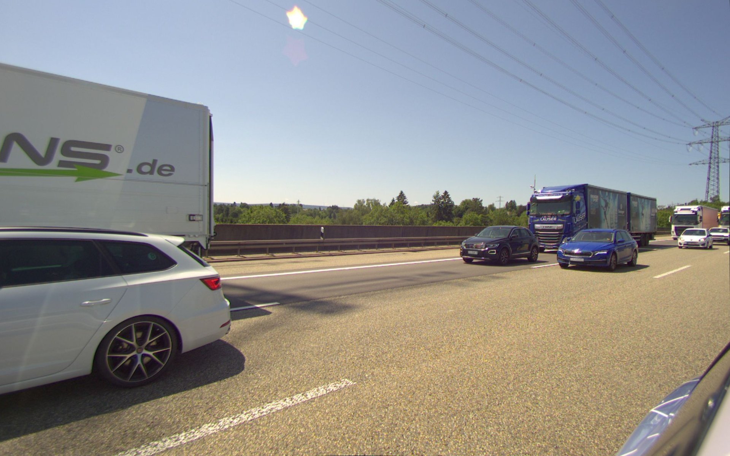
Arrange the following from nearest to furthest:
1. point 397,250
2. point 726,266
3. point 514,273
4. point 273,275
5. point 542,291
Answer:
1. point 542,291
2. point 273,275
3. point 514,273
4. point 726,266
5. point 397,250

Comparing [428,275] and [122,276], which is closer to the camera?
[122,276]

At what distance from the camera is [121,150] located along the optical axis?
6.34 m

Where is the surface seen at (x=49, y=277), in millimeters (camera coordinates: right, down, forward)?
(-2546, 422, 3096)

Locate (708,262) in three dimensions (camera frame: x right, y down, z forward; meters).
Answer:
(14.88, 1.58, 16.14)

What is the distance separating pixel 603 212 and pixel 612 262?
40.3 feet

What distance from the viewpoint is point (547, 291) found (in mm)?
8641

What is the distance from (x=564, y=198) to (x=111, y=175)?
21.3 metres

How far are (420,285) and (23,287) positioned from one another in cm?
760

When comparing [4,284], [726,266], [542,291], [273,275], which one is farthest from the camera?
[726,266]

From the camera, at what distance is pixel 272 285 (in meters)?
9.15

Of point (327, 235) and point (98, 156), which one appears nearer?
point (98, 156)

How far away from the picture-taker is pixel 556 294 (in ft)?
27.4

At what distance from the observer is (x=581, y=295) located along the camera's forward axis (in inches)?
323

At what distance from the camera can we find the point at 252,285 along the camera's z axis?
9.23 metres

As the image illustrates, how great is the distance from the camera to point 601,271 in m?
12.8

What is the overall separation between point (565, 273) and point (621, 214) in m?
17.4

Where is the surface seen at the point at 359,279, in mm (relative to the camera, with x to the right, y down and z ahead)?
(-26, 1474, 10275)

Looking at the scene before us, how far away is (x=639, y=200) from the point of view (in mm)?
28245

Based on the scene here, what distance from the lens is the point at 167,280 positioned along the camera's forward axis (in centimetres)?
367

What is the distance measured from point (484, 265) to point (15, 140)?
13.4 metres

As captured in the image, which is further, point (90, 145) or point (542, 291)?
point (542, 291)

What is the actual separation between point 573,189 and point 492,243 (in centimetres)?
981
